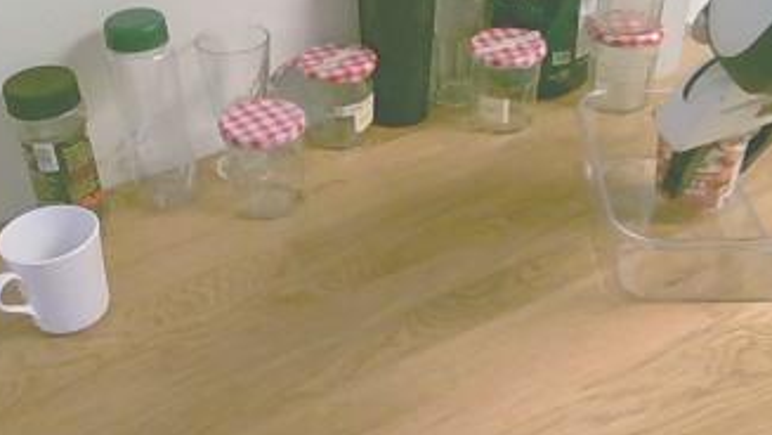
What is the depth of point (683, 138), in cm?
73.0
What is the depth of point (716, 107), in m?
0.71
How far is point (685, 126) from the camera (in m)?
0.72
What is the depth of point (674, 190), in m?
0.84
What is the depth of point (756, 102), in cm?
73.5
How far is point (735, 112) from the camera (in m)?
0.73
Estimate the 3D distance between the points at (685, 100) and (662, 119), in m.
0.03
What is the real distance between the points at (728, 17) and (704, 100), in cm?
13.4
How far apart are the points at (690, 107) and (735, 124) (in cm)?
6.3
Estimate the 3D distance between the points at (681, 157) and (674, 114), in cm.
9.5
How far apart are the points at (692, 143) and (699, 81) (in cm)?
6.3
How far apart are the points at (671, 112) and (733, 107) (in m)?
0.05
